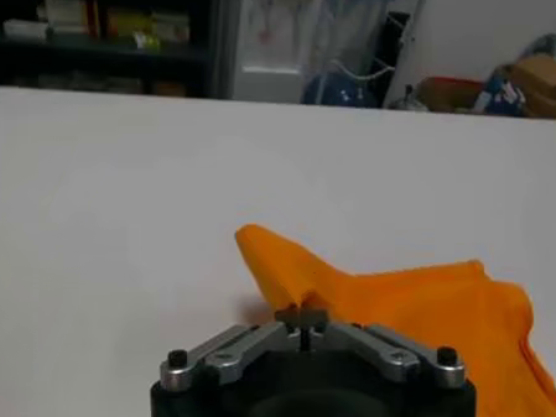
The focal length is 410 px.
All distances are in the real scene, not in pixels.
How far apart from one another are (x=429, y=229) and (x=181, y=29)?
1535mm

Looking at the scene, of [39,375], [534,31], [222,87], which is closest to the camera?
[39,375]

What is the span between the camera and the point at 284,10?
148.1cm

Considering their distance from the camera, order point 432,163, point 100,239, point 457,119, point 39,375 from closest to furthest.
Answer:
point 39,375, point 100,239, point 432,163, point 457,119

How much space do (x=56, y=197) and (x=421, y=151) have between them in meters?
0.457

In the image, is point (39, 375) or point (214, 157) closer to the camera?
point (39, 375)

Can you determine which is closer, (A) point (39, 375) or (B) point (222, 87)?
(A) point (39, 375)

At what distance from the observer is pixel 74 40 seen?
151.0 centimetres

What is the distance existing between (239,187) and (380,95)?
1.650m

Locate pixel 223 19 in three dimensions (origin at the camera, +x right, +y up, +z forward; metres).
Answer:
(-0.212, 0.739, 1.595)

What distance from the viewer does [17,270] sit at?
0.311m

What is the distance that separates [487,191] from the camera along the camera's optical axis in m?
0.522

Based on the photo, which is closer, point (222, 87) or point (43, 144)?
point (43, 144)

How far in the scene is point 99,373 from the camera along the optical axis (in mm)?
263

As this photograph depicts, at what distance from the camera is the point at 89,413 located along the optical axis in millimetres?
243

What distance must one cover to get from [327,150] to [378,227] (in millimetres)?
144

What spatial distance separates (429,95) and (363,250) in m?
2.010

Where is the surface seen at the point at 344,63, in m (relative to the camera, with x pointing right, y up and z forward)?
(0.339, 0.731, 2.064)

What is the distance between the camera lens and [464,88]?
2243 millimetres

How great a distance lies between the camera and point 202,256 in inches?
13.99

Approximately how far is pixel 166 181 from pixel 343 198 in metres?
0.193

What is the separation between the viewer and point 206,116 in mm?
536

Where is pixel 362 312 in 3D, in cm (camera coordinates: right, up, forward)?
(6.9, -8.5, 33.3)
